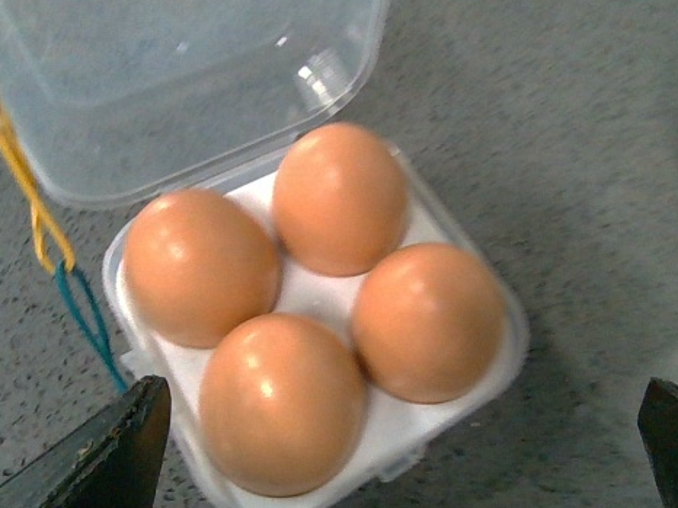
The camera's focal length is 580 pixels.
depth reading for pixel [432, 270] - 0.147 m
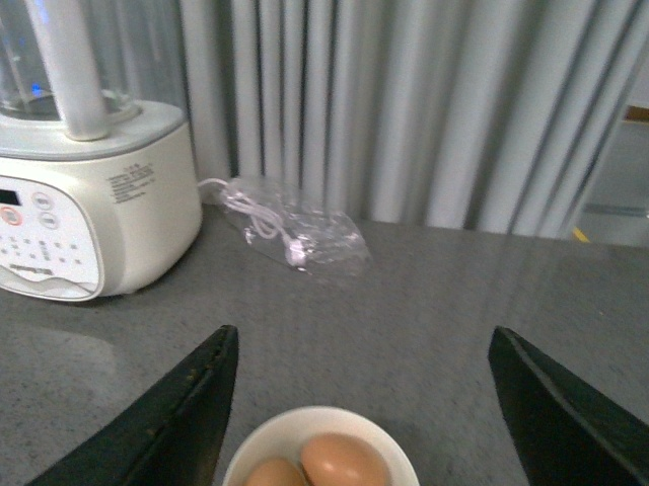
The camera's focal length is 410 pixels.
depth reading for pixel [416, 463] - 0.304 m
